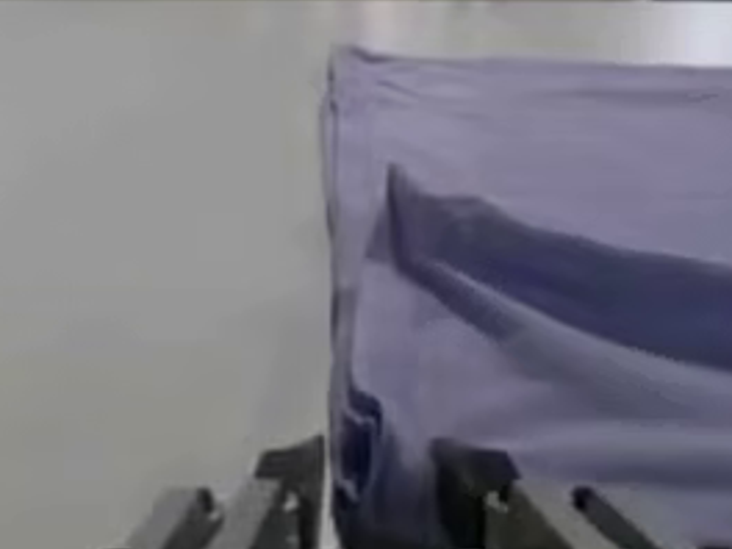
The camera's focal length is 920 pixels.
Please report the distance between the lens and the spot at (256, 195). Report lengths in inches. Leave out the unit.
14.0
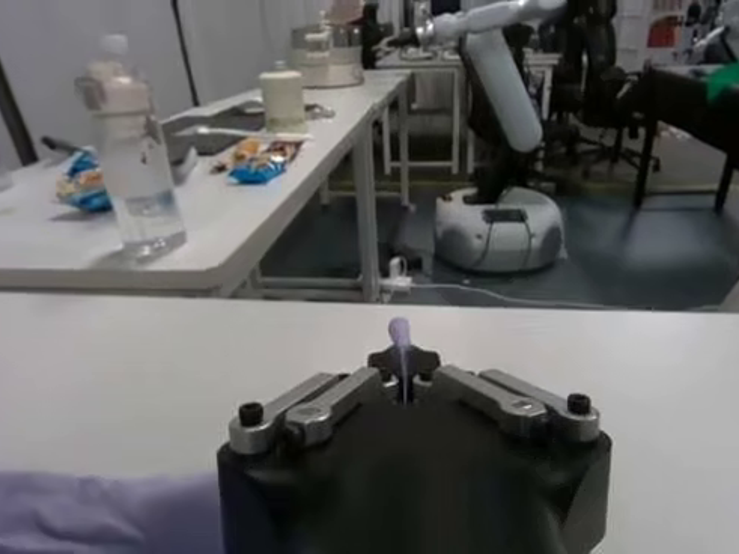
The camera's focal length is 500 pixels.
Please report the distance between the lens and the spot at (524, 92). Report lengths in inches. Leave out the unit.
75.3
